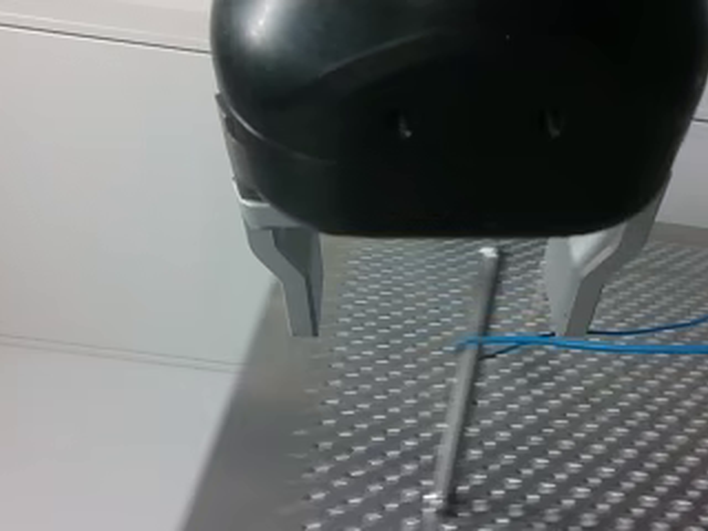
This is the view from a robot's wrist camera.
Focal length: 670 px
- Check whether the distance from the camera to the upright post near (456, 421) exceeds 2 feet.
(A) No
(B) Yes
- (A)
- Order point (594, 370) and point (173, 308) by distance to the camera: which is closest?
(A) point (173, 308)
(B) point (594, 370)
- (B)
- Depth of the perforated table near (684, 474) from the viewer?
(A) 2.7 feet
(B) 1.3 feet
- (B)
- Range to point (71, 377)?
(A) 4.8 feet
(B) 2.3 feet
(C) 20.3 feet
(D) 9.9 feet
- (A)
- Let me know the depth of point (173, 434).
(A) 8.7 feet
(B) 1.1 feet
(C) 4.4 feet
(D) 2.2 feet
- (C)
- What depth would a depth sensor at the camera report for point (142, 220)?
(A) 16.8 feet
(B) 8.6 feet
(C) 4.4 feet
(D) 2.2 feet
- (C)
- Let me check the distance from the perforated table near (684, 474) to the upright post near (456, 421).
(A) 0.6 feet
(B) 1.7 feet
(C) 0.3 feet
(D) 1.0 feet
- (A)
